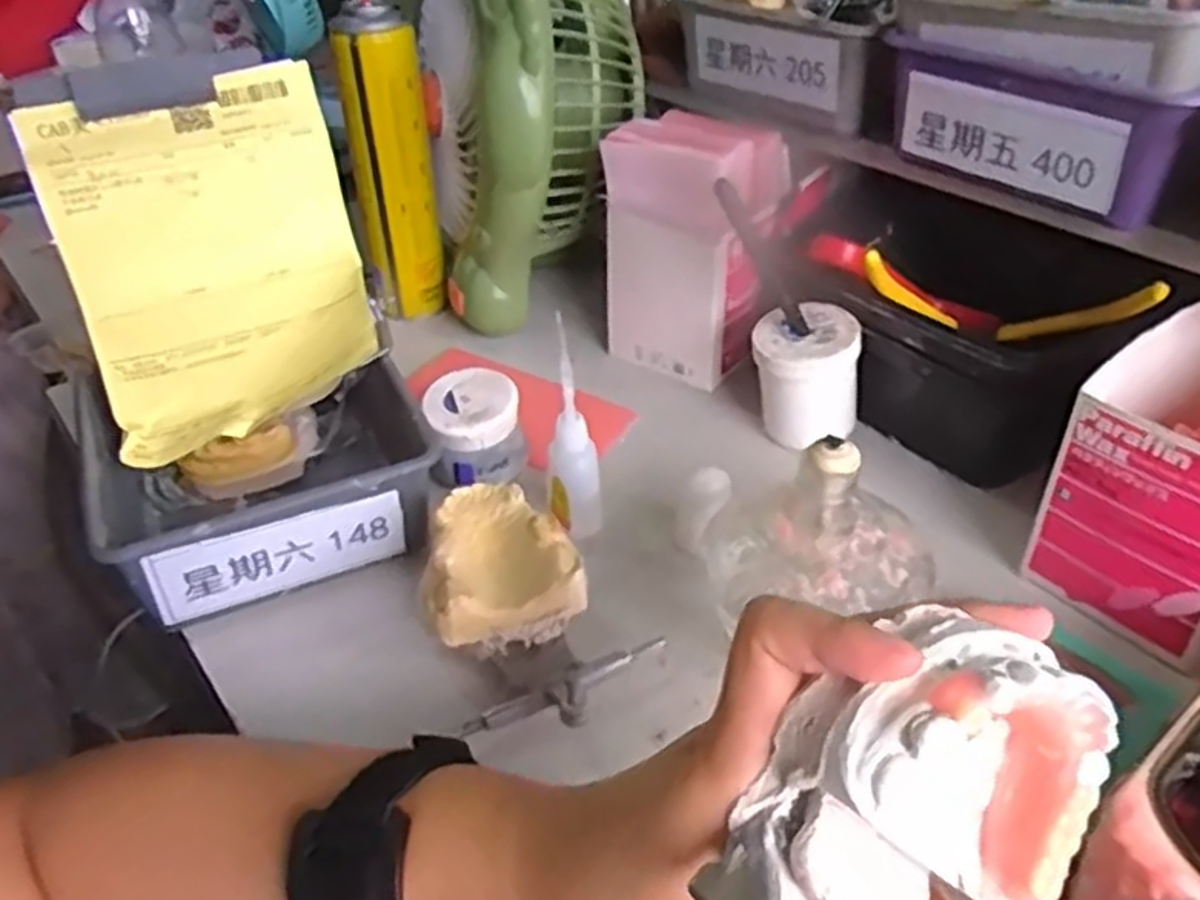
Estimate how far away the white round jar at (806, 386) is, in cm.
51.2
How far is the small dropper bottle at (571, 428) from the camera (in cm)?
45.5
